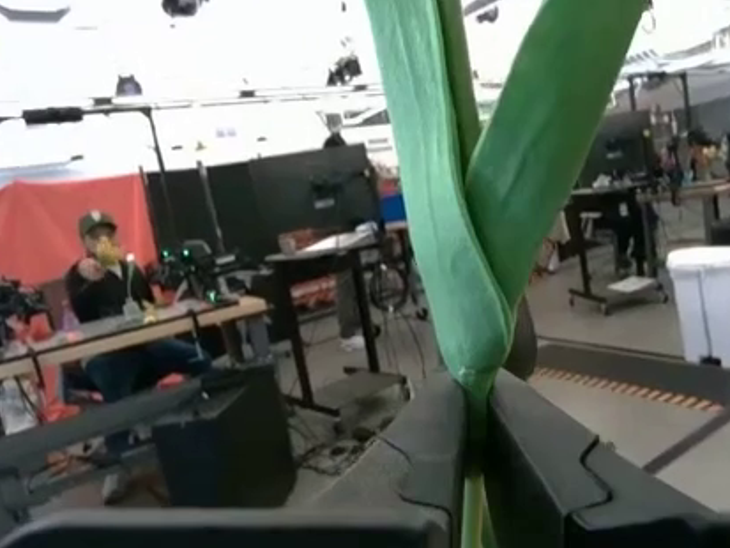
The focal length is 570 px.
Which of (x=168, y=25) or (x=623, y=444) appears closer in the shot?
(x=623, y=444)

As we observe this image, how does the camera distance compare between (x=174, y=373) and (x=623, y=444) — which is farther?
(x=174, y=373)

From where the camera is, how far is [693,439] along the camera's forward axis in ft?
7.25

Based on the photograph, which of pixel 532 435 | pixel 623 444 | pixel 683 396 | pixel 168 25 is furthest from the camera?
pixel 168 25

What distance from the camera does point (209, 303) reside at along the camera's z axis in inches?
107.45

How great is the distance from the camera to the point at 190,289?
297.5 cm

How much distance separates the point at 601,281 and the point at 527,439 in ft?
16.31

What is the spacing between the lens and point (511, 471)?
7.6 centimetres

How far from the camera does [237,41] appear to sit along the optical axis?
5004 millimetres

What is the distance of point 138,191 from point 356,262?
217.9cm

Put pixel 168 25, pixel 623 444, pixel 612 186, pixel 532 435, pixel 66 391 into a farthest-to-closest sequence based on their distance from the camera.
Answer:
1. pixel 168 25
2. pixel 612 186
3. pixel 66 391
4. pixel 623 444
5. pixel 532 435

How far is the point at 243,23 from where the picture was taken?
4.97 meters

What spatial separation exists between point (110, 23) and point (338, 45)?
1.90m

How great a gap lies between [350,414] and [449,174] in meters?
3.24

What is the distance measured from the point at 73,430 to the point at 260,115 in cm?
348.2

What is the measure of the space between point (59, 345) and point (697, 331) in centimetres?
301.4

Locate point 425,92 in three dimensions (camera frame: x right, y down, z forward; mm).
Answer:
(10, -28, 90)

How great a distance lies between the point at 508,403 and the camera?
85 millimetres

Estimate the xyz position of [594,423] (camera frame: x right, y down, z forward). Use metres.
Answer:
(1.065, 0.692, 2.539)

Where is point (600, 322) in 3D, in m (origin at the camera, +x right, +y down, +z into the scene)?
(1.681, 0.347, 3.937)

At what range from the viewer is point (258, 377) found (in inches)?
93.33

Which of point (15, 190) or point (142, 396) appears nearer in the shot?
point (142, 396)

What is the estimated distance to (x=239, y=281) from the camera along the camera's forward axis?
3.00m
